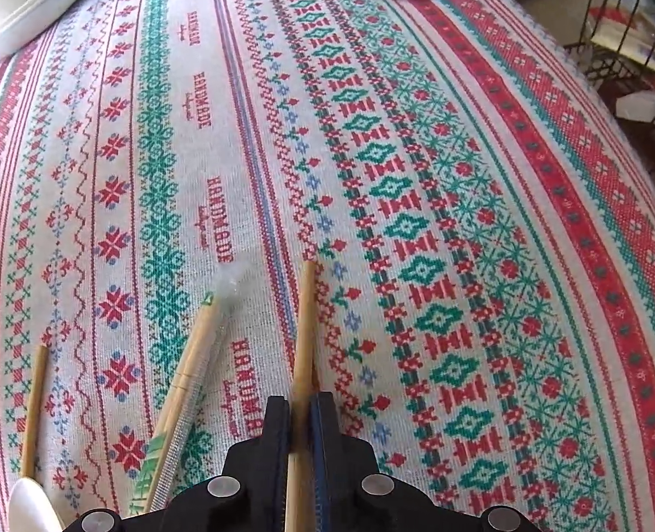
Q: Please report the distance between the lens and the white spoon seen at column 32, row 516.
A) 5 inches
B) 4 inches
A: B)
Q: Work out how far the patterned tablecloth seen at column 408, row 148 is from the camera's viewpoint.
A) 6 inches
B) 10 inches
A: A)
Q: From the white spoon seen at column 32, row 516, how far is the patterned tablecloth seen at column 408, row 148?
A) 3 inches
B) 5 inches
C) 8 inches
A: C)
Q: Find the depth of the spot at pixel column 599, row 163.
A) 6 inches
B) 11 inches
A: A)
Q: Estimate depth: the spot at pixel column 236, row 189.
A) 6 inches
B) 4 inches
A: A)
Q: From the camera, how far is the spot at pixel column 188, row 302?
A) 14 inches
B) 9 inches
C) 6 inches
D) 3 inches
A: C)
